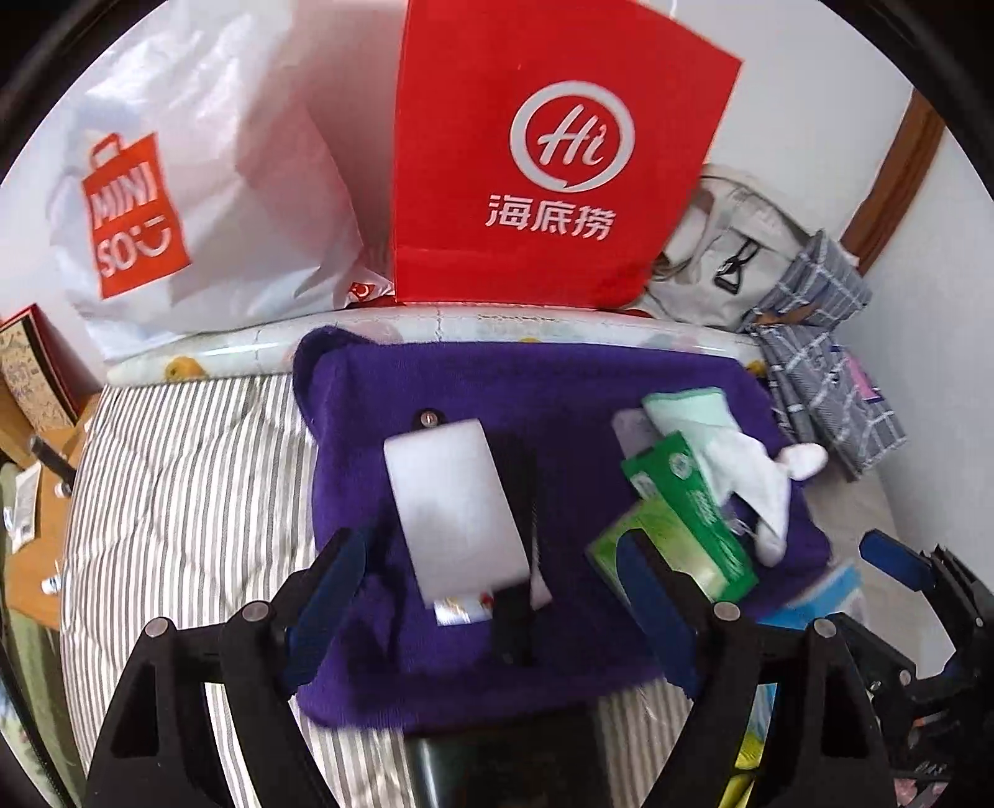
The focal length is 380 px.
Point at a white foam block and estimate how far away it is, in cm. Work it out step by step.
Location: (464, 542)
Opposite edges: (431, 428), (478, 592)
Apparent span = √((478 − 431)² + (592 − 428)²) = 171 px
True span ≈ 7.9 cm
Depth = focal length × true span ÷ apparent span = 380 × 7.9 ÷ 171 = 17.6 cm
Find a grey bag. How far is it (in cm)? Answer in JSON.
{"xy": [737, 239], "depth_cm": 27.8}
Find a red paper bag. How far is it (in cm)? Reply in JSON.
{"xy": [553, 135], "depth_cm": 18.7}
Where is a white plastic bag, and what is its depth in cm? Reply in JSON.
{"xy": [202, 206], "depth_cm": 12.9}
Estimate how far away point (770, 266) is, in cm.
28.3
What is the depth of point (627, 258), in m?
0.283
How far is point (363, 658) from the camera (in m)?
0.139
